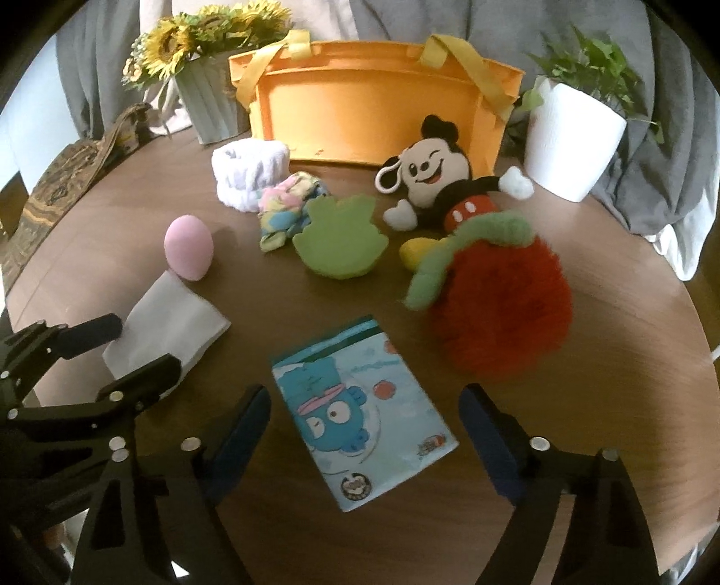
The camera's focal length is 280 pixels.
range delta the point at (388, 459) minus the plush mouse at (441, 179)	-0.096 m
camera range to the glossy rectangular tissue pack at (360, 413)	0.099 m
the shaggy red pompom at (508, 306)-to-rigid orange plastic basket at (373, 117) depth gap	0.117 m
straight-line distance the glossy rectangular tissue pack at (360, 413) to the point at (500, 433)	0.051 m
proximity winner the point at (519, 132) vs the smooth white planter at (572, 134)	The smooth white planter at (572, 134)
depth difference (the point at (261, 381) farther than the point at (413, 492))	0.029 m
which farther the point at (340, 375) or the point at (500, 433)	The point at (340, 375)
